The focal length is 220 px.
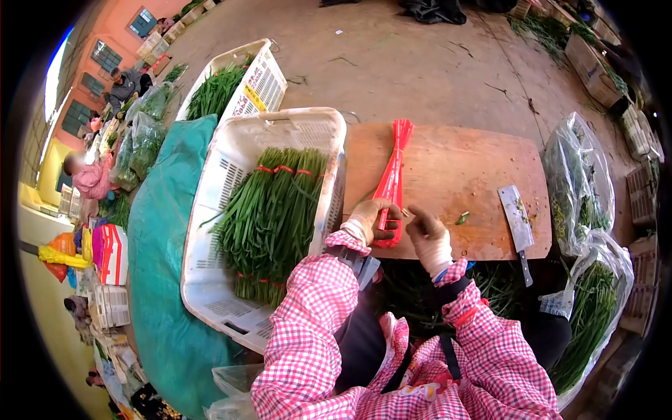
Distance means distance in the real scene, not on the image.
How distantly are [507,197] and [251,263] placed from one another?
78.2 centimetres

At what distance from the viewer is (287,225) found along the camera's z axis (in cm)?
64.5

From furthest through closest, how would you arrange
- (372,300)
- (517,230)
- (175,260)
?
(372,300)
(175,260)
(517,230)

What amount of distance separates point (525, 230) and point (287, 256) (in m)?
0.680

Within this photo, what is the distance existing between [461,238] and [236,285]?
78.2 centimetres

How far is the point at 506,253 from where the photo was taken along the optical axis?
42.9 centimetres

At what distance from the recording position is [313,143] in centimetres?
70.4

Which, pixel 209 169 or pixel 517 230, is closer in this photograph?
pixel 517 230

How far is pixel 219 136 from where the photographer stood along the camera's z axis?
23.58 inches

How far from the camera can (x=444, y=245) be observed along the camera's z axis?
364mm

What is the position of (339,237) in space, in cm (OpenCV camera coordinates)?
(-1.1, 4.1, 35.0)

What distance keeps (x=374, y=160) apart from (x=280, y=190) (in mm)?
328

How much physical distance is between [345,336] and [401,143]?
463 mm

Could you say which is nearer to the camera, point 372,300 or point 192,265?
point 192,265

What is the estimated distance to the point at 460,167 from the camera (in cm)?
49.7

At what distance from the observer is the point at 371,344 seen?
0.359 metres

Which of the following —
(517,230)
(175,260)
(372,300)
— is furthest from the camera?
(372,300)

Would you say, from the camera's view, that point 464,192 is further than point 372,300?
No

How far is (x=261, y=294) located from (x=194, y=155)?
1.866 feet

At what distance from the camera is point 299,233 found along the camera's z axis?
640 mm

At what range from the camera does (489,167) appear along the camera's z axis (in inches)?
18.87

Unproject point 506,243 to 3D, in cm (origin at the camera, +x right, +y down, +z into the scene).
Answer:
(40.9, 8.0, 43.5)

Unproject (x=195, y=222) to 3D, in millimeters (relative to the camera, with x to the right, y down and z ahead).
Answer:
(-475, 33, 557)
